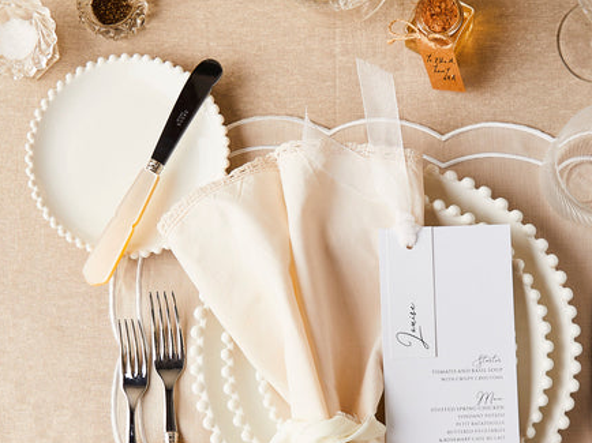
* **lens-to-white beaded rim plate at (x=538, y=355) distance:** 84.5cm
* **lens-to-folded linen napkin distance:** 81.8cm
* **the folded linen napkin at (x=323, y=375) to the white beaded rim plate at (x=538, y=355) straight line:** 15.6cm
